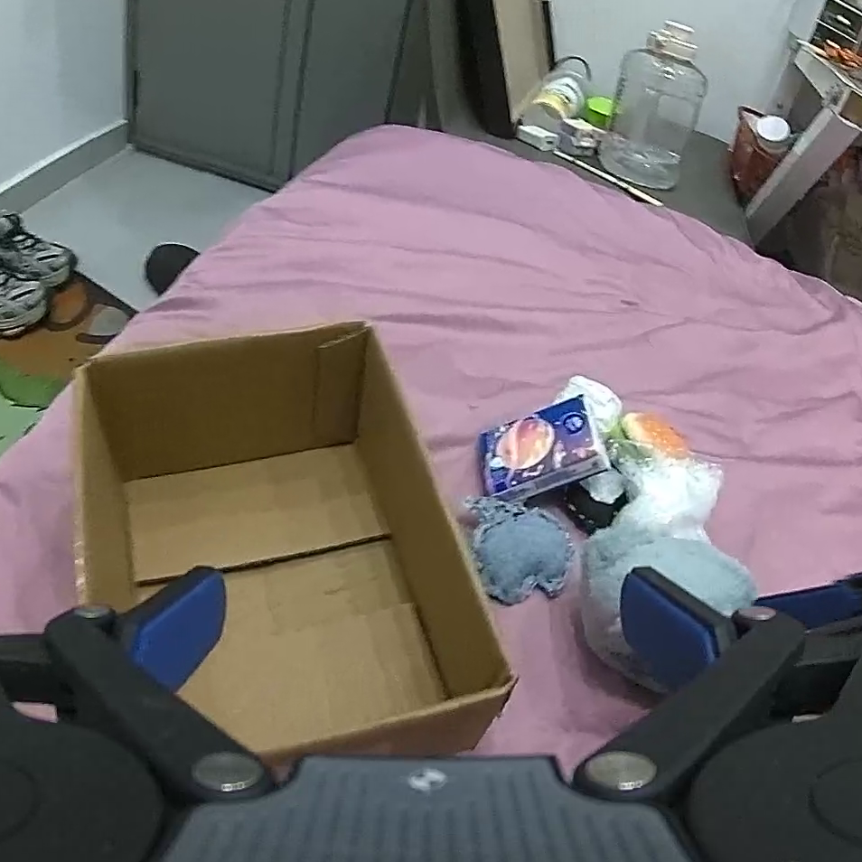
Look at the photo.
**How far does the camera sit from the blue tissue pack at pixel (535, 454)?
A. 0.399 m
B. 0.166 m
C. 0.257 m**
A

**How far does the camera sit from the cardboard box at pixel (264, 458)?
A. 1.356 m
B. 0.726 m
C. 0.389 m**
C

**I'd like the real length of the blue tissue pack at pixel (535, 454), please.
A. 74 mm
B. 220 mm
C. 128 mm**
A

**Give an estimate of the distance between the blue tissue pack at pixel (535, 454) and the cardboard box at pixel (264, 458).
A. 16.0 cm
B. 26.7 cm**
A

